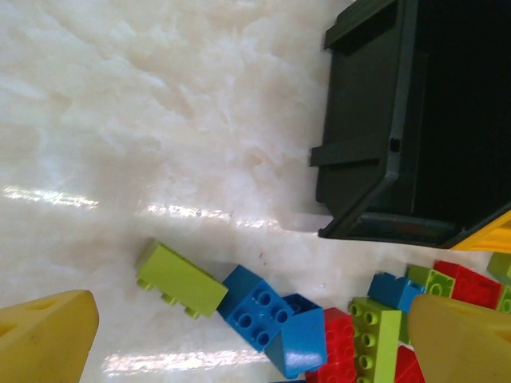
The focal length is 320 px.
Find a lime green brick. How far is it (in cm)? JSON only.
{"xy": [184, 282], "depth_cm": 16.9}
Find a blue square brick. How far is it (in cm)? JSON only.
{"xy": [297, 351], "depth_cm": 19.7}
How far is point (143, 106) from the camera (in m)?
0.192
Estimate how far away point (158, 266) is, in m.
0.164
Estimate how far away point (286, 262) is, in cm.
22.9
